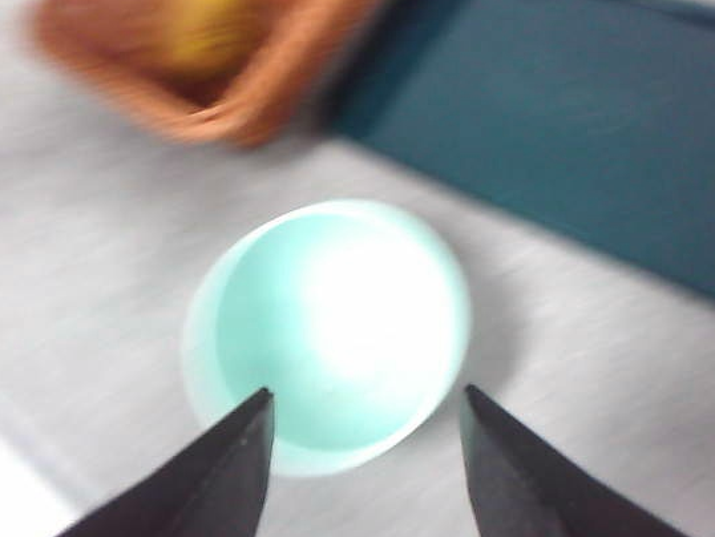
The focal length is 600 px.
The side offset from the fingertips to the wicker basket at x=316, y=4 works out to 1.0 inches left.
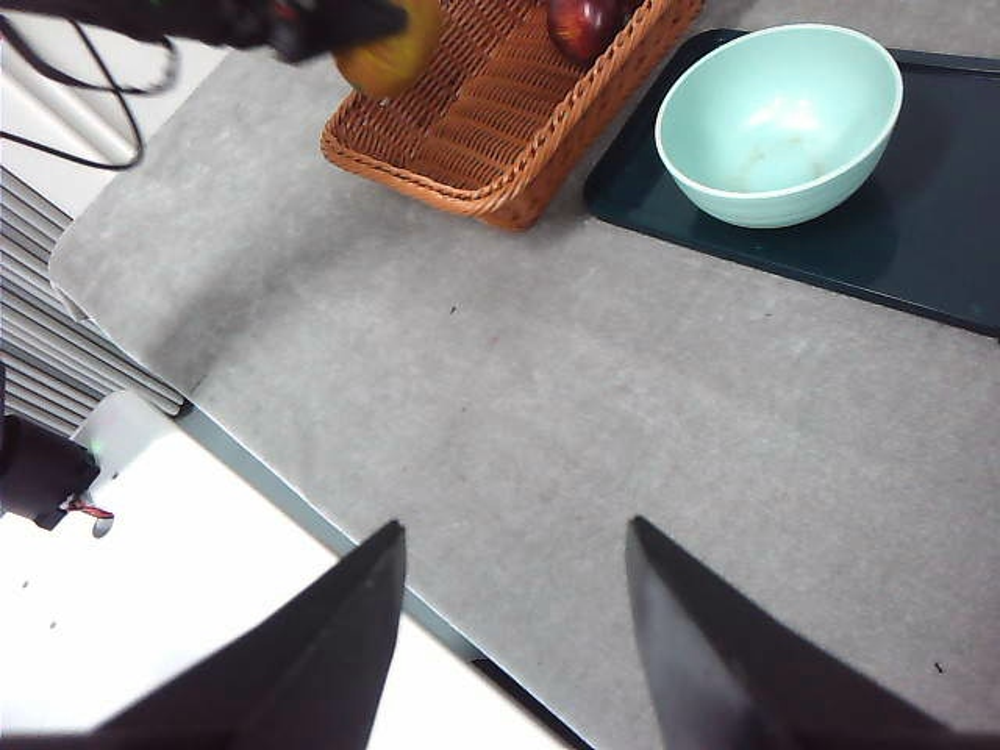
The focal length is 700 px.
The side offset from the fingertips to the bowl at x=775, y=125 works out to 6.0 inches right.
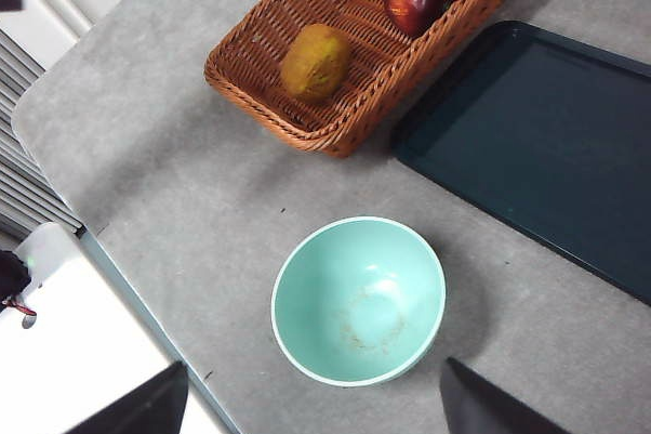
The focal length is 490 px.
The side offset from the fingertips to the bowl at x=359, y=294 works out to 1.4 inches right.
